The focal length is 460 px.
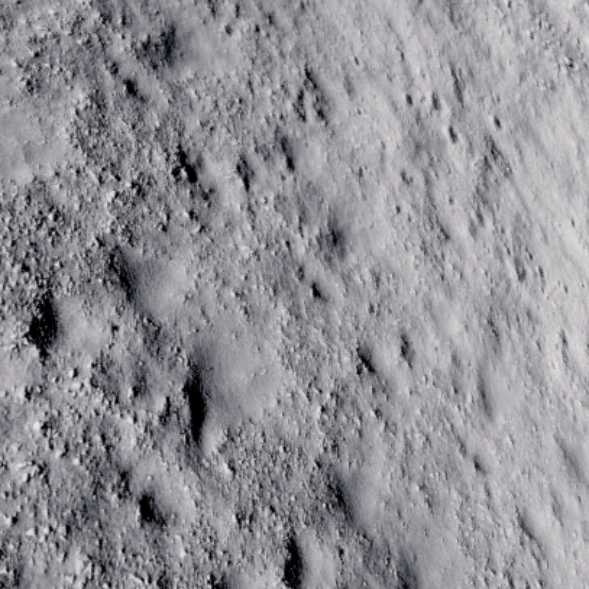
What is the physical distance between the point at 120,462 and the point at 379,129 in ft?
28.3

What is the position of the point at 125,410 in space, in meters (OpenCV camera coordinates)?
(-1.94, 1.33, 5.03)

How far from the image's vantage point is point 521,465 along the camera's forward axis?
28.7 feet

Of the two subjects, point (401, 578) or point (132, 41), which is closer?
point (401, 578)

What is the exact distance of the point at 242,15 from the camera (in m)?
9.12

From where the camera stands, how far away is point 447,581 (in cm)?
684

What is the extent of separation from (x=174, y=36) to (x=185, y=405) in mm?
6140

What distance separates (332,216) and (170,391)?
14.7 feet

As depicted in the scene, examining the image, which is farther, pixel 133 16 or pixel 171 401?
pixel 133 16

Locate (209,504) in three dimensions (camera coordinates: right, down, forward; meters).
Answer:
(-1.01, 2.46, 5.18)

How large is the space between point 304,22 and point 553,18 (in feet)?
39.2

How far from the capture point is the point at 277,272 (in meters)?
7.18

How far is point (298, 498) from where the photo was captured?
19.4ft

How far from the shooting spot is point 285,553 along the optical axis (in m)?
5.51

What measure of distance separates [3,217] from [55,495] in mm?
3135

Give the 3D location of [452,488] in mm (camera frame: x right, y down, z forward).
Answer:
(2516, 3166, 7619)

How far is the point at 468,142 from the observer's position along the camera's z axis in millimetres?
12331

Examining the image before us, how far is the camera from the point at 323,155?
8972 millimetres

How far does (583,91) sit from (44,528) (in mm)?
19305

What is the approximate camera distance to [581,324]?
11641 mm

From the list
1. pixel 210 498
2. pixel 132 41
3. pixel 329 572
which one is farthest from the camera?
pixel 132 41

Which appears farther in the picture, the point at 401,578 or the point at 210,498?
the point at 401,578

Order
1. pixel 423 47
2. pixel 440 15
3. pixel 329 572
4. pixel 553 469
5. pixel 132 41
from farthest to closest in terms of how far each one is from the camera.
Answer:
pixel 440 15 > pixel 423 47 > pixel 553 469 > pixel 132 41 > pixel 329 572
